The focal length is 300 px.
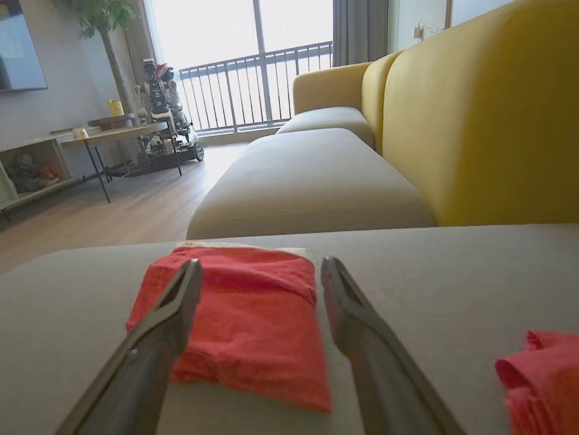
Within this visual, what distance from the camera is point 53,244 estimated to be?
150.1cm

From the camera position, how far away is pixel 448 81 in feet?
2.126

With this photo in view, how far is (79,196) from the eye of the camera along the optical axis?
7.791 ft

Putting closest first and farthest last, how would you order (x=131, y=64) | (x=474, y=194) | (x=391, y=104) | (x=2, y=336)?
(x=2, y=336), (x=474, y=194), (x=391, y=104), (x=131, y=64)

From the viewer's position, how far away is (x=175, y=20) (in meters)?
3.797

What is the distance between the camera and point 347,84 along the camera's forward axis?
2.721 meters

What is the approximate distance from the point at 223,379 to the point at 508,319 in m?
0.242

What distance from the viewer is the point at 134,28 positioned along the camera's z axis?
3.575 meters

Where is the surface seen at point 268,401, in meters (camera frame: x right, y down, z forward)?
(-0.015, 0.134, 0.206)

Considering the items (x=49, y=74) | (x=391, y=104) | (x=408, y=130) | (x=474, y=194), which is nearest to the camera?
(x=474, y=194)

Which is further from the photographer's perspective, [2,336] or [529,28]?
[529,28]

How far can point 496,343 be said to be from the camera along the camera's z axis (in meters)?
0.239

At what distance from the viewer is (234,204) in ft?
2.338

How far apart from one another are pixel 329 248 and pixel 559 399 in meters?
0.274

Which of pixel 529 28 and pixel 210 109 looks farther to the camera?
pixel 210 109

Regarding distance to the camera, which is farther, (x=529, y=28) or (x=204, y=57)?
(x=204, y=57)

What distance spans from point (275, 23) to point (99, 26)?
1928 mm

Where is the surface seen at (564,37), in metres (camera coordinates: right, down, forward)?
(0.401, -0.262, 0.472)

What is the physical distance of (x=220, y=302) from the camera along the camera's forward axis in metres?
0.228

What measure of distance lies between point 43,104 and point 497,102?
10.799 feet

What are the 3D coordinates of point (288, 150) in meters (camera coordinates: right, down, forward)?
(-0.006, -0.258, 1.190)

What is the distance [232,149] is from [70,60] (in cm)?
184.0

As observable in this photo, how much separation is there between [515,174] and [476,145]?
81mm
